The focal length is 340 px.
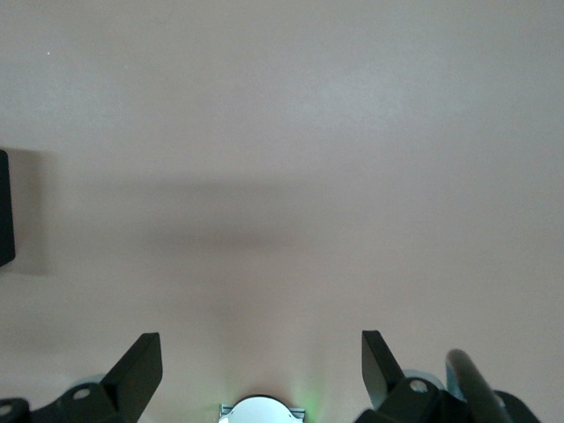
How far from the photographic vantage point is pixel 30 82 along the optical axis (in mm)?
608

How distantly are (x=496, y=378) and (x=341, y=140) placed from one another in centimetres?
58.4

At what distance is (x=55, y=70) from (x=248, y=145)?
1.211 ft

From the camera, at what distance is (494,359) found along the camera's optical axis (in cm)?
68.6

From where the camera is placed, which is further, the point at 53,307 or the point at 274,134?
the point at 53,307

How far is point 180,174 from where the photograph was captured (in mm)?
633

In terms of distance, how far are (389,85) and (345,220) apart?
247 mm

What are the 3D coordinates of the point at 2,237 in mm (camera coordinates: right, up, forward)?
(-537, -47, 643)

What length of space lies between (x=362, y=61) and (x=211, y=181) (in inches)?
13.30

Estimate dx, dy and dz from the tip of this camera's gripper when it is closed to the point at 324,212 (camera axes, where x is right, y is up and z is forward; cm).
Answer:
(8.6, 6.0, 47.1)

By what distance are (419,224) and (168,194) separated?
18.61 inches

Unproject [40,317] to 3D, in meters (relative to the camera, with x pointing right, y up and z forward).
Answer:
(-0.519, -0.223, 0.718)

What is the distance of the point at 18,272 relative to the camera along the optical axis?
69.6 centimetres

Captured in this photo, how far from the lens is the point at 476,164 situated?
0.60 metres

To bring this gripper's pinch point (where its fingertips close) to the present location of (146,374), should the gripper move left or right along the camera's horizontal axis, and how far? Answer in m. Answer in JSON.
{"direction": "left", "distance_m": 0.043}

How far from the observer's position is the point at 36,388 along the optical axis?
0.76m

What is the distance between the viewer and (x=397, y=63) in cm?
57.0

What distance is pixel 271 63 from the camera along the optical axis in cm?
58.0

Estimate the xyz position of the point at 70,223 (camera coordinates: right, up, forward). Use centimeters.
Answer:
(-42.2, -2.1, 66.6)

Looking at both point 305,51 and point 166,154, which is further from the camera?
point 166,154

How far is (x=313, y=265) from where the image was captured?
0.66m

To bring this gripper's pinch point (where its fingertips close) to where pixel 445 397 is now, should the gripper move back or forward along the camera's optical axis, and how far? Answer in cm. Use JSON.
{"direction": "back", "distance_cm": 5.7}

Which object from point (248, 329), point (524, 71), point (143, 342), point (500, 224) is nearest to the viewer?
point (143, 342)

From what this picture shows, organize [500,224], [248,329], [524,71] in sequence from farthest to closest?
[248,329]
[500,224]
[524,71]

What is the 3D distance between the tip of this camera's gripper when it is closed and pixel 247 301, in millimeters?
538

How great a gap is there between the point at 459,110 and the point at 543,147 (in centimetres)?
16.2

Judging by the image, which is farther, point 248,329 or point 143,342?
point 248,329
